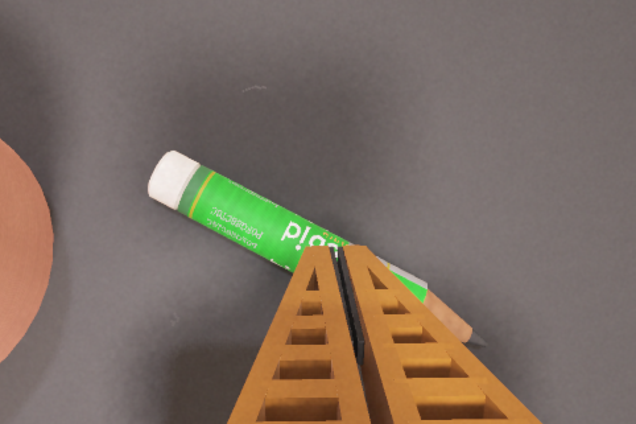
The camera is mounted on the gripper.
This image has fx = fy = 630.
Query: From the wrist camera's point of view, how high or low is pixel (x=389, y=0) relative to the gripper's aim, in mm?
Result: 39 mm up
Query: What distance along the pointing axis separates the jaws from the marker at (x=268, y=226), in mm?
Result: 32 mm
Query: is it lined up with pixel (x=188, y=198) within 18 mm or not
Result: no
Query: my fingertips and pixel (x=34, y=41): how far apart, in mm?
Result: 117 mm
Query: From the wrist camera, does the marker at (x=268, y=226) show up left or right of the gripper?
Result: left
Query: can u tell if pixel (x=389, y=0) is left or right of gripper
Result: right
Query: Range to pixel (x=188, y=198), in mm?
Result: 166 mm
